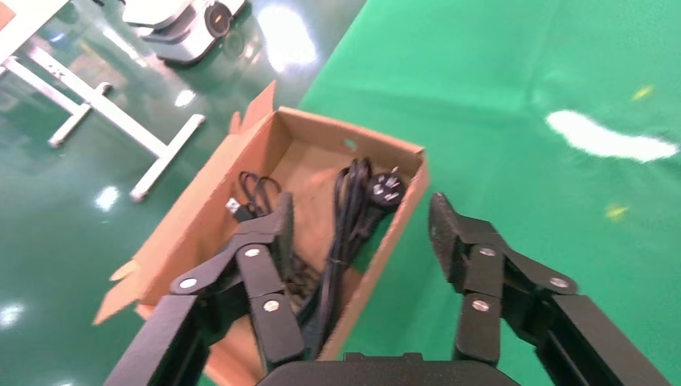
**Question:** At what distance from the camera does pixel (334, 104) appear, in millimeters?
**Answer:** The depth is 424 millimeters.

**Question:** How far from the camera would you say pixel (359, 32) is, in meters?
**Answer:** The camera is 0.473 meters from pixel (359, 32).

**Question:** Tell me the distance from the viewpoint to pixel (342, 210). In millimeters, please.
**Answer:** About 318 millimeters.

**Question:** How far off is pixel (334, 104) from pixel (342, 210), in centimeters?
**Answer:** Straight line: 16.4 centimeters.

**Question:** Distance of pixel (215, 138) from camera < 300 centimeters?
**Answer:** yes

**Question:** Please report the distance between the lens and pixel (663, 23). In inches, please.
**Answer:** I'd say 13.6 inches.

